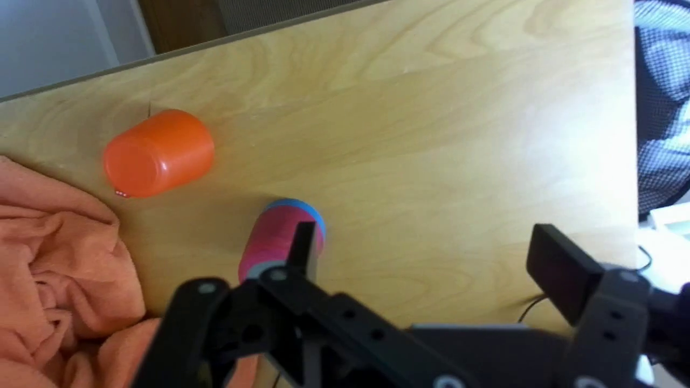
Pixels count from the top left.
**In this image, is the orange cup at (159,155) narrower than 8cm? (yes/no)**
Yes

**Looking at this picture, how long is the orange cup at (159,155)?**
10.1cm end to end.

